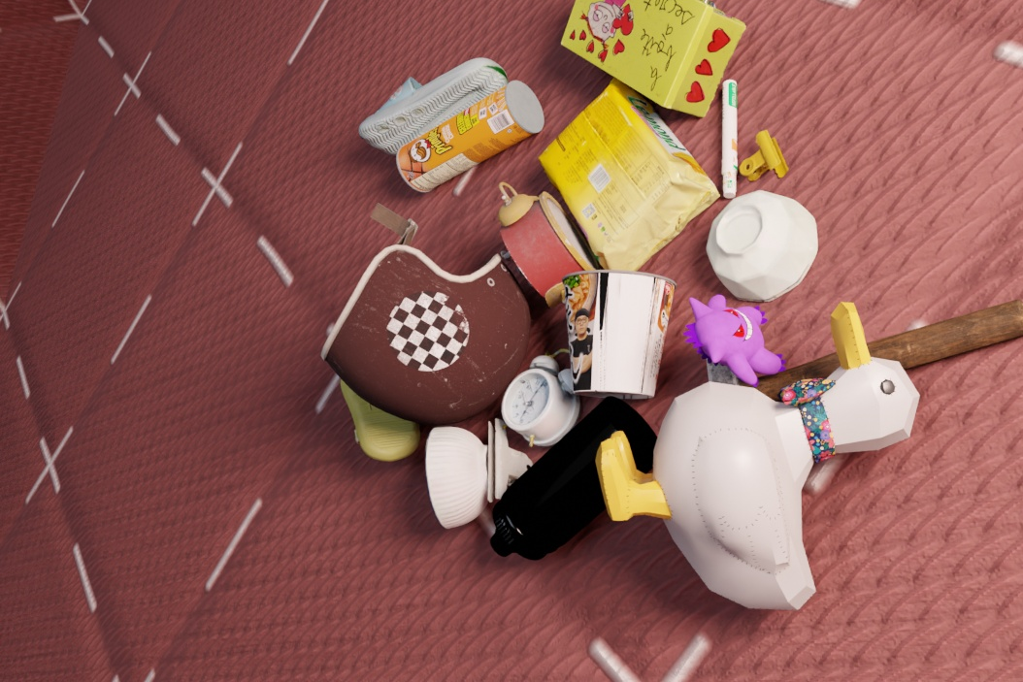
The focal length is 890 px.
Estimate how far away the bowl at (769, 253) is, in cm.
90.7
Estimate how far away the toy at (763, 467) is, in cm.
74.6
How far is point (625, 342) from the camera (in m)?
0.888
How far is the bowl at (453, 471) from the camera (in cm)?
103.1
